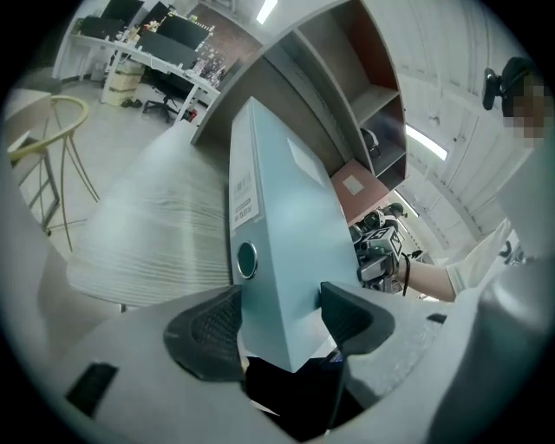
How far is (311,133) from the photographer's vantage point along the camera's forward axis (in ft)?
1.42

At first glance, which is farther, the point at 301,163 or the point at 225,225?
the point at 225,225

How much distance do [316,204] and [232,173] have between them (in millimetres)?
91

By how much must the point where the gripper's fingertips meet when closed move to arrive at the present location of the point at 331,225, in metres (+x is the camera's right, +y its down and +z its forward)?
(0.052, -0.047, 0.036)

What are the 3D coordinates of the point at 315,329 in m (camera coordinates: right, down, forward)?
(0.025, 0.079, 0.076)

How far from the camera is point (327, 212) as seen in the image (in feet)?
0.49

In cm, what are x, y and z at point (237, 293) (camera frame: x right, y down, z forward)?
(-2.8, 4.9, 7.8)

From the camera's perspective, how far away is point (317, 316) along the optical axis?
0.08m

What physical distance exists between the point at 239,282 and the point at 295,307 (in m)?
0.04

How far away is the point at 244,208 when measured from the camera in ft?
0.33

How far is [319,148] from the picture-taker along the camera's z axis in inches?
19.37

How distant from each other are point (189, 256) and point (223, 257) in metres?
0.04

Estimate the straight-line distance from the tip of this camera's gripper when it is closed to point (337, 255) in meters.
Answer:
0.06

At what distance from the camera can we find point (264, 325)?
6.8 cm

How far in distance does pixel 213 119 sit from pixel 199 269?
41.8cm

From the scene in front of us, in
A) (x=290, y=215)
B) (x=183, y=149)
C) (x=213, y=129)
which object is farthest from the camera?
(x=213, y=129)

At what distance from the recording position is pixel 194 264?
0.13 m

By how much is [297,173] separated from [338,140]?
1.606ft

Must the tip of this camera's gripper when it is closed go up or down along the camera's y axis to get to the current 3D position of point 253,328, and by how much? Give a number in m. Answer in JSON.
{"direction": "down", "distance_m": 0.020}

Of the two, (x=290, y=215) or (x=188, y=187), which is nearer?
(x=290, y=215)

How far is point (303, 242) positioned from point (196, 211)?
6.20 inches

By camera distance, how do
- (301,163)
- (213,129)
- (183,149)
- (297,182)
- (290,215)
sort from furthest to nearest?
(213,129), (183,149), (301,163), (297,182), (290,215)

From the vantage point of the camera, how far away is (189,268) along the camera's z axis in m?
0.12

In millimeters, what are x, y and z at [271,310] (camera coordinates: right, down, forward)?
(-5, 54, 68)

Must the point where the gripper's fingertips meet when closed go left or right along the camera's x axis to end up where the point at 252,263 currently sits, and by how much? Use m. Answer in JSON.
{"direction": "left", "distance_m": 0.026}

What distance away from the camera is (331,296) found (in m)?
0.07

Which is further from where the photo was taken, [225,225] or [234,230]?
[225,225]
